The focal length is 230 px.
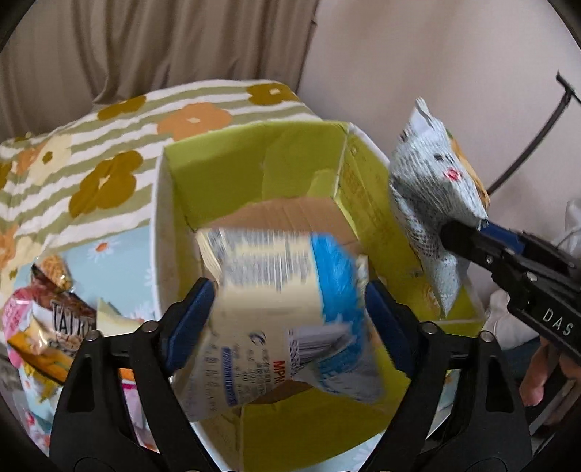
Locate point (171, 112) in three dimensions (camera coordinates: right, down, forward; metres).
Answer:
(-0.506, -0.513, 0.743)

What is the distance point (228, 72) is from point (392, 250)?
1.242m

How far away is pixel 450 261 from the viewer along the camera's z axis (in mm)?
121

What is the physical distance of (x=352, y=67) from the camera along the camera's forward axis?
0.746m

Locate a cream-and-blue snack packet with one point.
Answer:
(283, 290)

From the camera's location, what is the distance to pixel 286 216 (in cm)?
32.7

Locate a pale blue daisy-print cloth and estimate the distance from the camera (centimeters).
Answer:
(119, 254), 26.3 centimeters

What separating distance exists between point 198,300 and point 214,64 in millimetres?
1266

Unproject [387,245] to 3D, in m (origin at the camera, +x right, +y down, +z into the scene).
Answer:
(0.123, 0.013, 0.269)

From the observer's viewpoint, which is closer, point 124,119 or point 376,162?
point 376,162

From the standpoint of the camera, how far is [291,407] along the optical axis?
18.7cm

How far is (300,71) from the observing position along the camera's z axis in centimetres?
104.0

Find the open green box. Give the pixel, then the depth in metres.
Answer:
(225, 170), 0.265 metres

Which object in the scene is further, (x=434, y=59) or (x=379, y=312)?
(x=434, y=59)

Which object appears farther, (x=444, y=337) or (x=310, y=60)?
(x=310, y=60)

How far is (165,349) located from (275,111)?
95.5cm

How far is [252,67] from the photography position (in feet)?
3.199

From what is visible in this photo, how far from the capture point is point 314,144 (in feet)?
0.975

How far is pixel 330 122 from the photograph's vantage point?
28.1cm

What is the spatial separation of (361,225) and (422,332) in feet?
0.826
